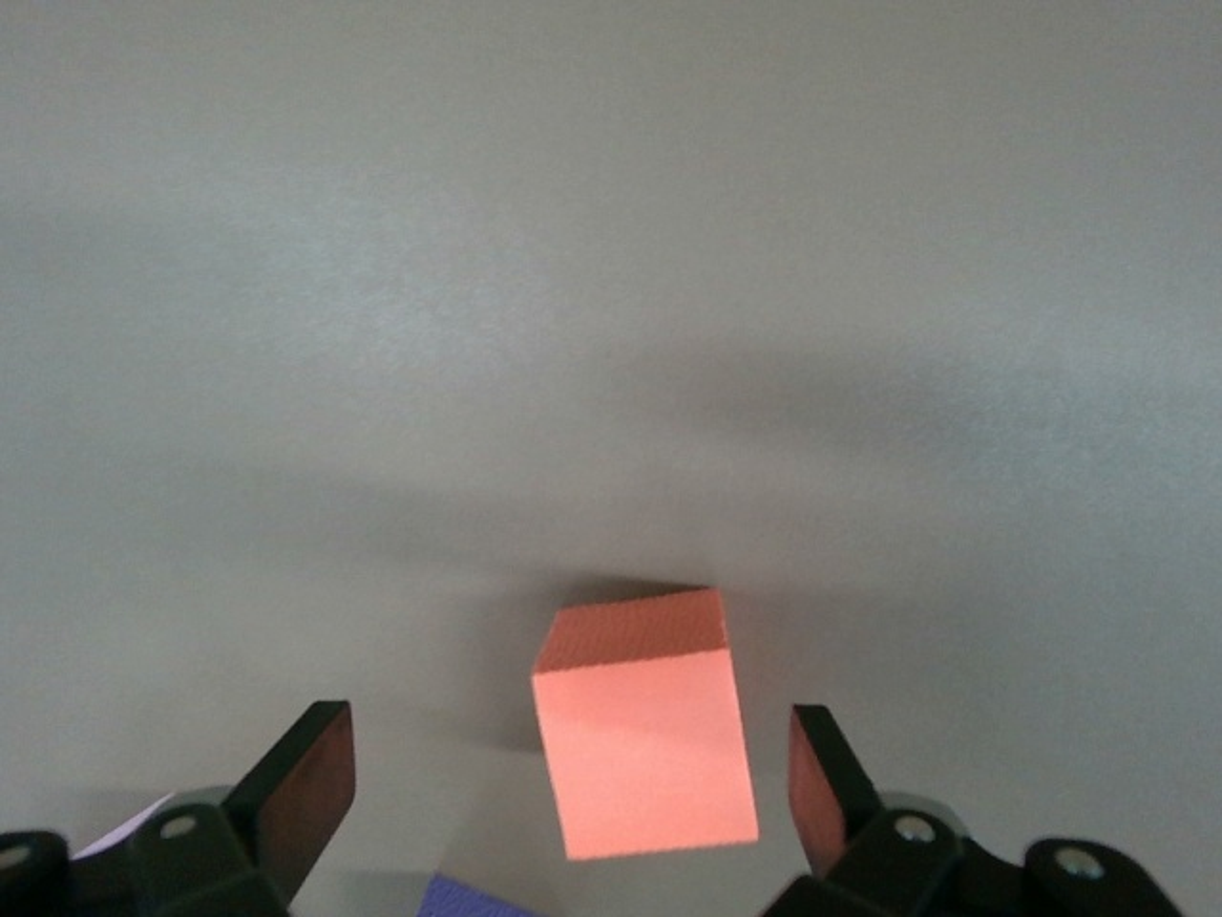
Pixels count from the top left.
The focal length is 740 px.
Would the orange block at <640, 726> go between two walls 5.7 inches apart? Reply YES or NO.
YES
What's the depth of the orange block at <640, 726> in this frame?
The depth is 219 millimetres.
